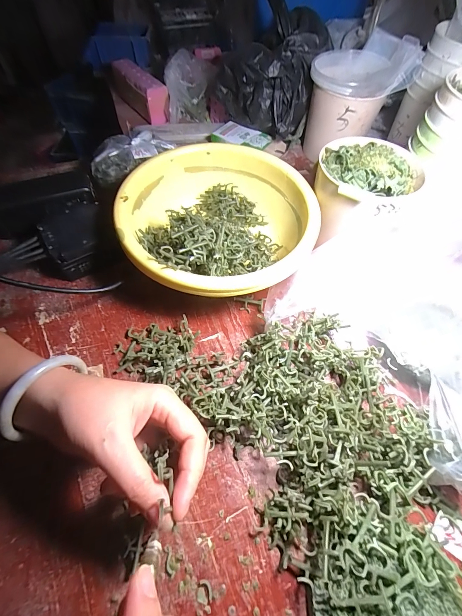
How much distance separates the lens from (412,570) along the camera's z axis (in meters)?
0.218

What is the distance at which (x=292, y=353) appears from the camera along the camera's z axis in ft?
0.991

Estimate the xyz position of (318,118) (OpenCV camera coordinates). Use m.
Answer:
(0.145, -0.319, 0.457)

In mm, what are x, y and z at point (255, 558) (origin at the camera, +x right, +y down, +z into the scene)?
(19, 192, 247)

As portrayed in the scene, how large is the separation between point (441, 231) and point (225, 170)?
277mm

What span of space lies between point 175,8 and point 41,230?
66.1cm

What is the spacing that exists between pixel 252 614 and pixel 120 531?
0.112 meters

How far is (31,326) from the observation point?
33.4cm

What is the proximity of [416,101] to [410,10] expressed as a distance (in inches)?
22.80

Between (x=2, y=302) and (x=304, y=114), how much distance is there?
54.0 cm

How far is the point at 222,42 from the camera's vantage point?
0.662 m

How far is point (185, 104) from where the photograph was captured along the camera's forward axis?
1.874 ft

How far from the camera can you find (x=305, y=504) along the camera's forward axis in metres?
0.247

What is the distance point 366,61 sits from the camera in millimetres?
430

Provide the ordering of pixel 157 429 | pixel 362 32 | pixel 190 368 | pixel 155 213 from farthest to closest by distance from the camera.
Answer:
1. pixel 362 32
2. pixel 155 213
3. pixel 190 368
4. pixel 157 429

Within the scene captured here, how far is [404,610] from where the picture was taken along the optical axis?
0.713 feet

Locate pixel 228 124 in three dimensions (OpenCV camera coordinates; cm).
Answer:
(-0.5, -34.9, 51.4)

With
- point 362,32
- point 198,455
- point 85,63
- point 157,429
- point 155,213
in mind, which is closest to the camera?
point 198,455

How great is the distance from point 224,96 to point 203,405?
52.2 cm

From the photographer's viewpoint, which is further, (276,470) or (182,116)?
(182,116)

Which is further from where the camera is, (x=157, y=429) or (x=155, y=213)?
(x=155, y=213)

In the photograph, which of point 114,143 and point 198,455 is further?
point 114,143

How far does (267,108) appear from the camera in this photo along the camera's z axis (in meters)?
0.465
